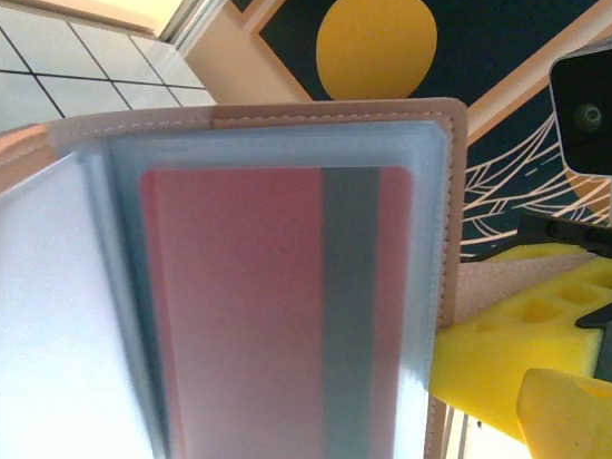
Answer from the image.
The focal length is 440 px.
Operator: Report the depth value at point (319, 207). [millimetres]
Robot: Its depth is about 93 millimetres.
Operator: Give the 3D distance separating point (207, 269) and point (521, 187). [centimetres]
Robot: Approximately 59.9 centimetres.
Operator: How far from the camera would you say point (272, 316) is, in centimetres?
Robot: It's roughly 10.2 centimetres from the lens.
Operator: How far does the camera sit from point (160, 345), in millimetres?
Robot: I'd estimate 107 millimetres.
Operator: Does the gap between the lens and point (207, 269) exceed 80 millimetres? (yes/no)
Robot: yes
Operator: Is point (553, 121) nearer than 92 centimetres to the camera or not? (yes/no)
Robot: yes
